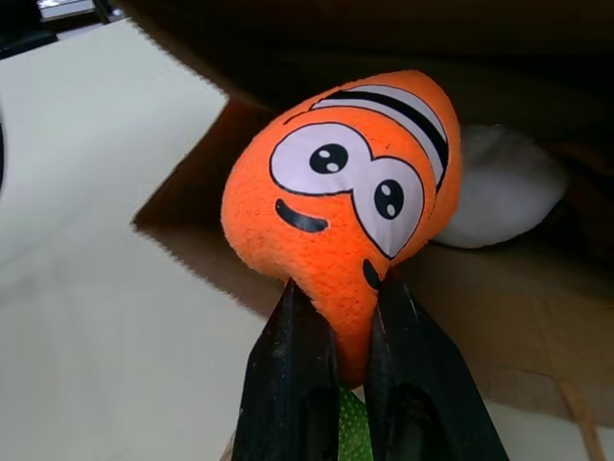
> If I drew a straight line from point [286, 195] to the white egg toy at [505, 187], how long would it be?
13.9cm.
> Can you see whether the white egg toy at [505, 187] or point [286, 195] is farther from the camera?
The white egg toy at [505, 187].
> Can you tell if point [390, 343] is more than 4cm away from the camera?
Yes.
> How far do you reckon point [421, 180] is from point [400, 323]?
3.8cm.
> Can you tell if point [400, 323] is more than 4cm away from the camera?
Yes.
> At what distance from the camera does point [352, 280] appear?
6.9cm.
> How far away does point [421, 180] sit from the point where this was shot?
8.8cm.
